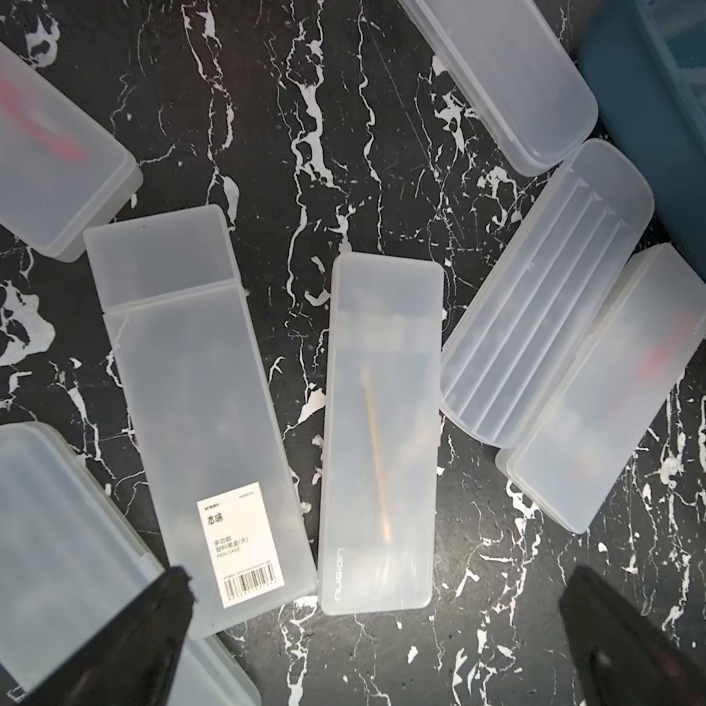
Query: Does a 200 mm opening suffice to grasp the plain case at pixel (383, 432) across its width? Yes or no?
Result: Yes.
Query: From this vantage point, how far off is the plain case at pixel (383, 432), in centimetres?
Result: Roughly 24.8 cm from the viewpoint.
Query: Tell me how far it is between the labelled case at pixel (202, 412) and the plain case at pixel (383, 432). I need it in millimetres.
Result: Around 102 mm, point to point.
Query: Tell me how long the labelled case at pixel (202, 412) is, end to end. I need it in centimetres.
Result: 20.7 cm.
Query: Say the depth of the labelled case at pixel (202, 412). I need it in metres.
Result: Estimated at 0.219 m.
